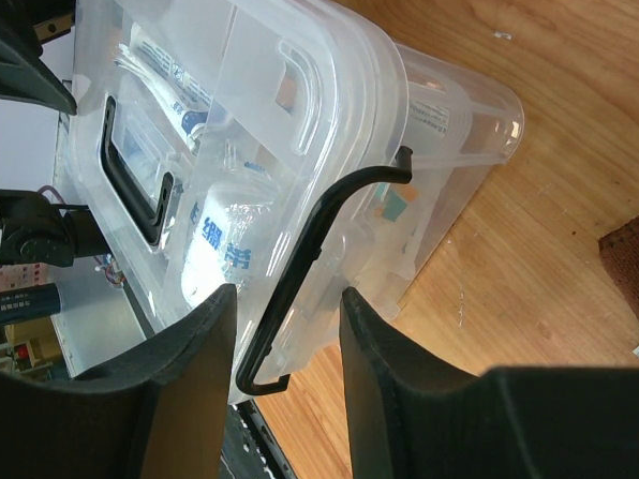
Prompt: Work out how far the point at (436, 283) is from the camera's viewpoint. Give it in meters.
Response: 0.243 meters

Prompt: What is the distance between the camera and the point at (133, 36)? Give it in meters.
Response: 0.191 meters

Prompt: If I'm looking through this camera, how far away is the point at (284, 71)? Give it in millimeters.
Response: 125 millimeters

